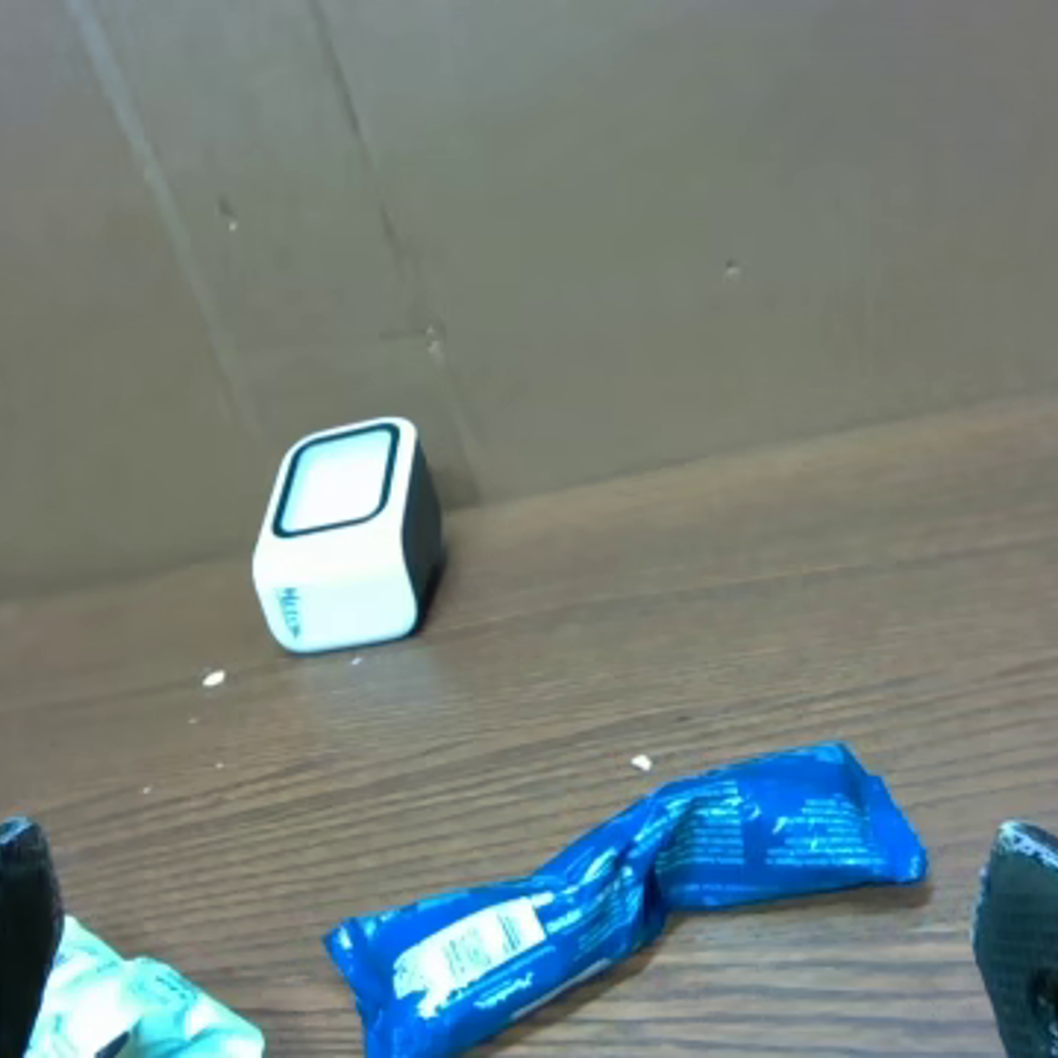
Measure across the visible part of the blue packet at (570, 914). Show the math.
True size ≈ 17.9 cm
Edges: (356, 995), (888, 796)
Apparent size = √((888 − 356)² + (995 − 796)²) = 568 px
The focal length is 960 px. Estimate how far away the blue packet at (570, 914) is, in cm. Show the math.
Depth = focal length × true size / apparent size = 960 × 17.9 / 568 = 30.3 cm
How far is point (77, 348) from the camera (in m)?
0.66
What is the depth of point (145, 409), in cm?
67.9
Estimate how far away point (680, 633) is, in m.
0.46
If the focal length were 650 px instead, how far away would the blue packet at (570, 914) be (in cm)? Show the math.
Depth = focal length × true size / apparent size = 650 × 17.9 / 568 = 20.5 cm
